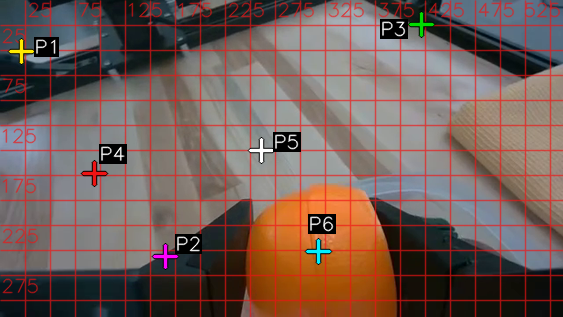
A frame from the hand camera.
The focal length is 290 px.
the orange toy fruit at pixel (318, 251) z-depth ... 8 centimetres
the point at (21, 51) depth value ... 60 centimetres
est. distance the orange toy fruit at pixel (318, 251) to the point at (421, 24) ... 43 centimetres
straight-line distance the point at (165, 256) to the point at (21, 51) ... 79 centimetres
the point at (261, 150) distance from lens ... 29 centimetres
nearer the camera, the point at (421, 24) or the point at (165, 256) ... The point at (165, 256)
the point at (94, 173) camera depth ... 29 centimetres
